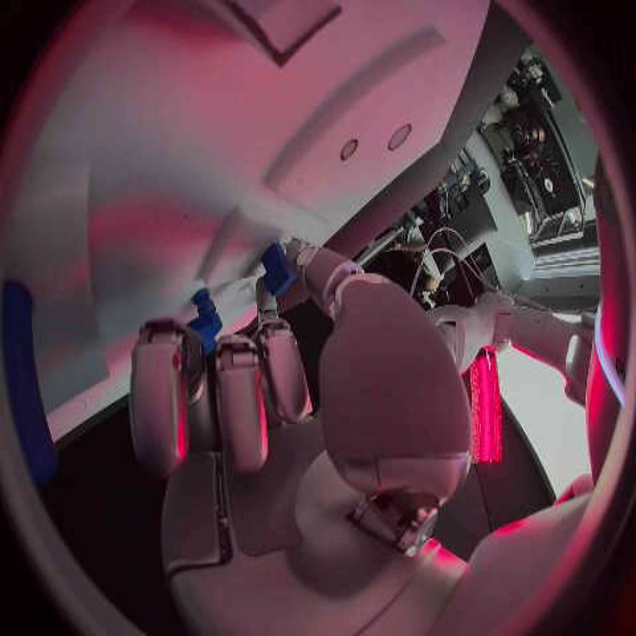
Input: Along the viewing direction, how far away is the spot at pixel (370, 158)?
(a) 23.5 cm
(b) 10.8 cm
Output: (b)
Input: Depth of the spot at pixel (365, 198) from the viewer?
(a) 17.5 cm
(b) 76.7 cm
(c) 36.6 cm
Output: (a)
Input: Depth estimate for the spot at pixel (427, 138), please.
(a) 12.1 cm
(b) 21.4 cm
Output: (a)
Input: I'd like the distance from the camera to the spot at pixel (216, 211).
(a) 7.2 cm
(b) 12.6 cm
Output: (a)
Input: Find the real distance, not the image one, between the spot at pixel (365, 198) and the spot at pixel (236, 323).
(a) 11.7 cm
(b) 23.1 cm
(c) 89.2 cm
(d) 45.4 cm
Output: (b)
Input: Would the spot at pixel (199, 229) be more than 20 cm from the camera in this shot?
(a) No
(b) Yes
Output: (a)
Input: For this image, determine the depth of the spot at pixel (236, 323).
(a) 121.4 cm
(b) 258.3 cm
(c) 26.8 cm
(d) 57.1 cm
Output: (c)
